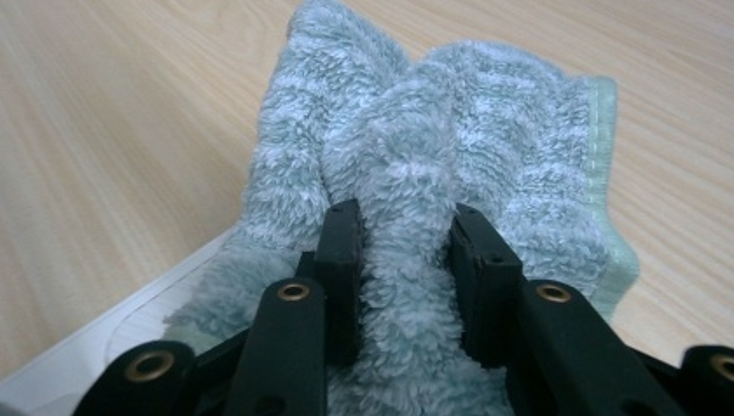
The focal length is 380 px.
Which one is deeper in the image, the spot at (650, 215) or the green cloth @ (434, 165)?
1. the green cloth @ (434, 165)
2. the spot at (650, 215)
2
How far do you reckon the spot at (570, 163) is from the green cloth @ (434, 165)?
1. 0.091 m
2. 0.191 m
3. 0.043 m
3
Is it the case that the spot at (678, 303) is closer to the camera than the spot at (649, 83)?
1. Yes
2. No
1
Is the spot at (663, 229) more than 0.07 m from where the picture was taken?
1. Yes
2. No
1
Given the spot at (570, 163) and the spot at (37, 180), return the one farther from the camera.
1. the spot at (570, 163)
2. the spot at (37, 180)
2
What's the depth to the spot at (698, 158)?
1. 0.342 m
2. 0.665 m
3. 0.176 m
4. 0.090 m
3
